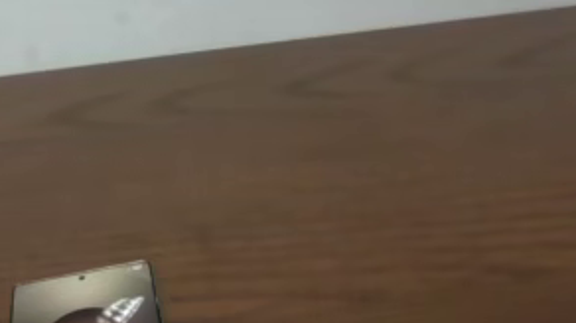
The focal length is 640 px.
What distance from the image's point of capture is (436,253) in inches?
14.94

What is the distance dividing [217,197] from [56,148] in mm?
140

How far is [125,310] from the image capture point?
32.8 cm

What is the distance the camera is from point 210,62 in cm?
60.0

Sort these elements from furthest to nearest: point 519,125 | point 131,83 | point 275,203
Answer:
point 131,83, point 519,125, point 275,203

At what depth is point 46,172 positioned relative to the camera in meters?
0.437

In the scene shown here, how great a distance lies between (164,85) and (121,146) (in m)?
0.107

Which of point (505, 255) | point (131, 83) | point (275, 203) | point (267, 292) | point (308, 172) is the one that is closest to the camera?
point (267, 292)

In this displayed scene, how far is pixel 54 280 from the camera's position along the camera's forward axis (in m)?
0.341

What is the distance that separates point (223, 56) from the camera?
609 millimetres

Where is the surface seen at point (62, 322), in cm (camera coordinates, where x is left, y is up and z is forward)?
(11.7, -8.3, 31.9)

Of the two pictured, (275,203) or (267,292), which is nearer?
(267,292)

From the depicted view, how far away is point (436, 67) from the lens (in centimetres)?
59.0

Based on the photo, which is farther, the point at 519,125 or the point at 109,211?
the point at 519,125

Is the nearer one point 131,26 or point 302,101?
point 302,101

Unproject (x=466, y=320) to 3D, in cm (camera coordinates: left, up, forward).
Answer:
(-8.6, -7.8, 33.8)

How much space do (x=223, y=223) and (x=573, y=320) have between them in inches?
7.42

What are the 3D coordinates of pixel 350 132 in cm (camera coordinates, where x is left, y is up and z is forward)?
(-4.4, 2.2, 49.2)

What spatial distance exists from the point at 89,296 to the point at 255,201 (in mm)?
127

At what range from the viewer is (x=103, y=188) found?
42.3 cm

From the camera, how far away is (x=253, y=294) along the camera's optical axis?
0.344 m

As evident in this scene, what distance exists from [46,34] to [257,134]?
0.234 m

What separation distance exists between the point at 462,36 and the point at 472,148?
0.699 ft
